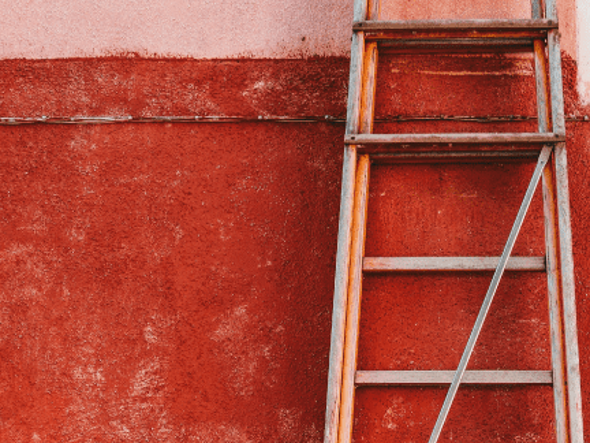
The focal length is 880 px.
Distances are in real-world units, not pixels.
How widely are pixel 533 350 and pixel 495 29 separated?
2.87 feet

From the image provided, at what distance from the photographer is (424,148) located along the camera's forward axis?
236 cm

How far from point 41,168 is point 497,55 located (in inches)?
53.6

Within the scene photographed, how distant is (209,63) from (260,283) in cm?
66

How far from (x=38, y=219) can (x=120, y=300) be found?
1.11ft

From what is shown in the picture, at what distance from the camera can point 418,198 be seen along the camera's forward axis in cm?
247

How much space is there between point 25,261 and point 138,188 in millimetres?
385

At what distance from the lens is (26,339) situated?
8.79 feet

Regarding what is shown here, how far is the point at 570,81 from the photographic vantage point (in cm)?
245

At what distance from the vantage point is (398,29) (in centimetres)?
233

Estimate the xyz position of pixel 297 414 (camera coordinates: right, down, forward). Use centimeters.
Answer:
(1, 54, 250)

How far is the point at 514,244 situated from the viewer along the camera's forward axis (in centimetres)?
228

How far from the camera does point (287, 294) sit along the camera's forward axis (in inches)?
100

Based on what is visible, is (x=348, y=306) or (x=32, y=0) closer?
(x=348, y=306)

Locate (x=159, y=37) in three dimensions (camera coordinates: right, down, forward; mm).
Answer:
(-385, -537, 2698)

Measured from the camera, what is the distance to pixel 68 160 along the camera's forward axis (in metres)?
2.71

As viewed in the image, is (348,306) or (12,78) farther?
(12,78)

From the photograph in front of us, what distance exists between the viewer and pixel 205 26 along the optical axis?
2673 millimetres

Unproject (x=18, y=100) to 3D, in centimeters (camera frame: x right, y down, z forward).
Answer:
(-79, -35, 276)

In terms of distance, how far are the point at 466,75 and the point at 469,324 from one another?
72 centimetres
